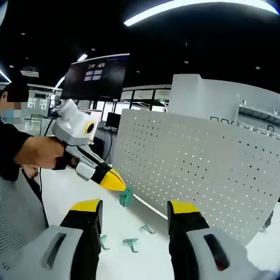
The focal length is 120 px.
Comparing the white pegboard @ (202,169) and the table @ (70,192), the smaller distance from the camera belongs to the white pegboard.
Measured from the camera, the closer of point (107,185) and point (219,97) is point (107,185).
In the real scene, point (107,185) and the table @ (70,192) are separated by 0.33 m, point to point.
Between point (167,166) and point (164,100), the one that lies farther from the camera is point (164,100).
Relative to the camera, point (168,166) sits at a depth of 0.41 m.
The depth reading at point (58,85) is 4.29 m.
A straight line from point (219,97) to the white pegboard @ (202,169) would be 2.75 m long.
